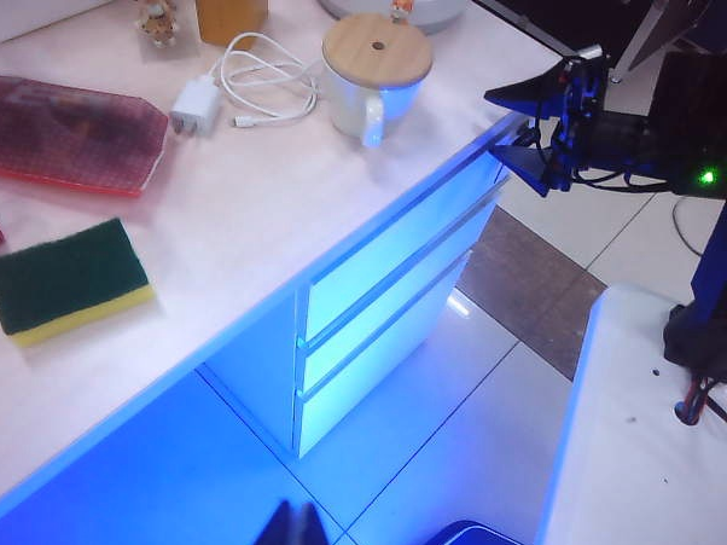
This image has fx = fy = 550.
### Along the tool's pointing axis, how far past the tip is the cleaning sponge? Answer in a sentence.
The approach-axis offset between the TCP and the cleaning sponge is 0.296 meters.

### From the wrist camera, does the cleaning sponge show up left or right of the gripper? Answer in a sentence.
In the photo, the cleaning sponge is found to the left of the gripper.

